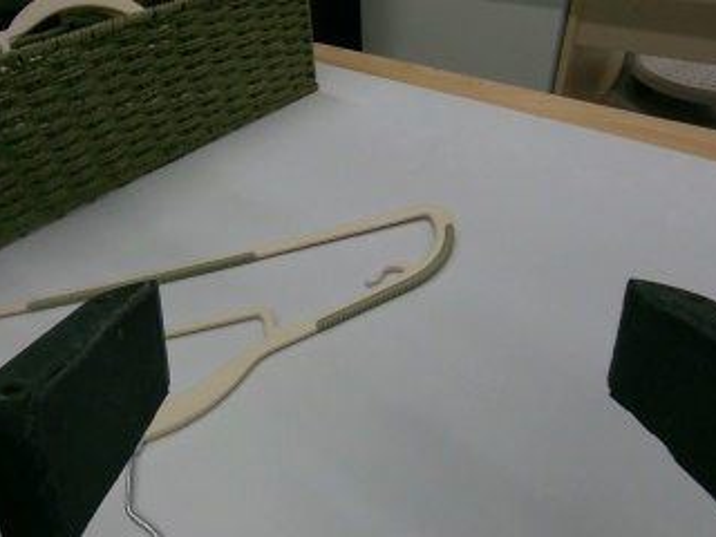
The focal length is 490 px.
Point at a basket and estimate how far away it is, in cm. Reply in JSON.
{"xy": [95, 124], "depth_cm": 37.5}
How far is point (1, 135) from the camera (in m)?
0.331
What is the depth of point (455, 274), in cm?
30.0
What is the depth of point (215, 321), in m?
0.286
